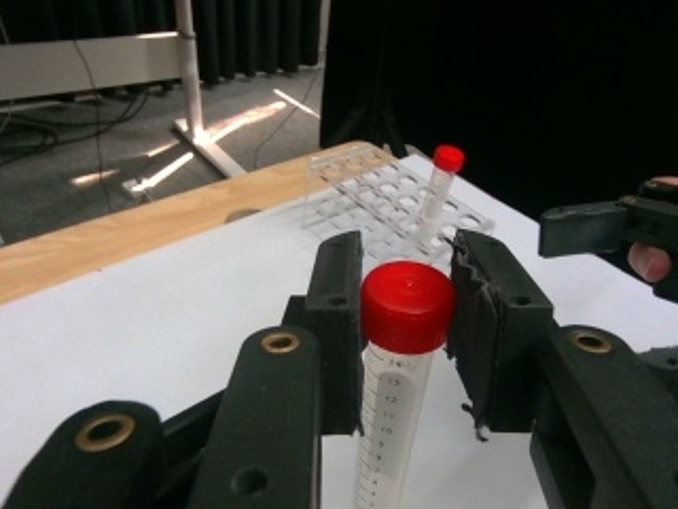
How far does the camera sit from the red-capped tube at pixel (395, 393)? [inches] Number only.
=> 3.9
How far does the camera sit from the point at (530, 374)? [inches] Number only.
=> 2.9
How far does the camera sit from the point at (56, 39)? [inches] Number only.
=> 68.3
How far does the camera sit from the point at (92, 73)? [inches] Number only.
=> 59.8
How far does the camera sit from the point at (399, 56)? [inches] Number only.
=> 56.7
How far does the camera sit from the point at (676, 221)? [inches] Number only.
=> 7.8
